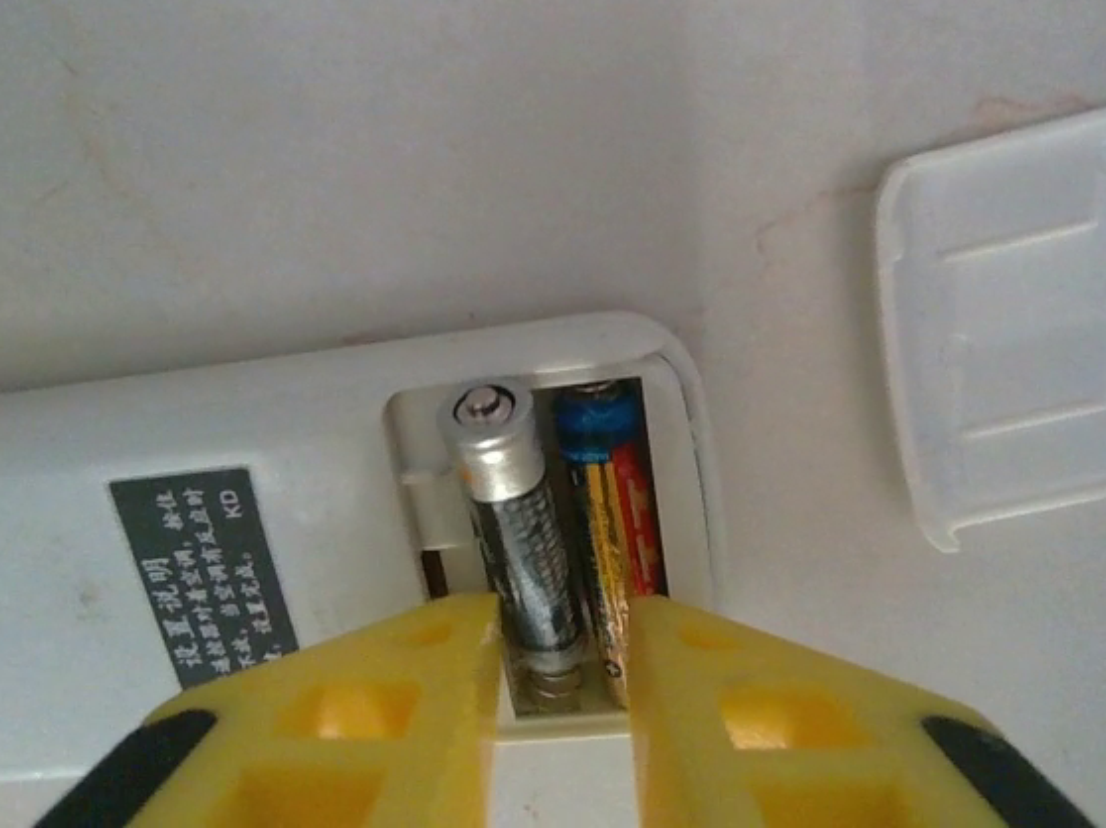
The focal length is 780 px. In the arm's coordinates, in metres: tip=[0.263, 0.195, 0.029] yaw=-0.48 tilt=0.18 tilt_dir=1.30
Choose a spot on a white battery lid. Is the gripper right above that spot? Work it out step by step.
White battery lid: at (1031, 302)
Going straight down, the gripper lands at: (566, 631)
Gap right in the image ≈ 0.055 m
Gap up in the image ≈ 0.038 m
Image right, in the arm's axes = (cos(yaw), sin(yaw)) = (cos(-0.48), sin(-0.48)) = (0.887, -0.462)
Image up, in the arm's axes = (-sin(yaw), cos(yaw)) = (0.462, 0.887)
Move = gap right · image right + gap up · image up = 0.055 · (0.887, -0.462) + 0.038 · (0.462, 0.887) = (0.066, 0.008) m
Goal = tip + move = (0.263, 0.195) + (0.066, 0.008) = (0.329, 0.203) m
Length of the move = √(0.066² + 0.008²) = 0.066 m
Lined up (within 0.02 m)? 0.066 ≥ 0.02, so no
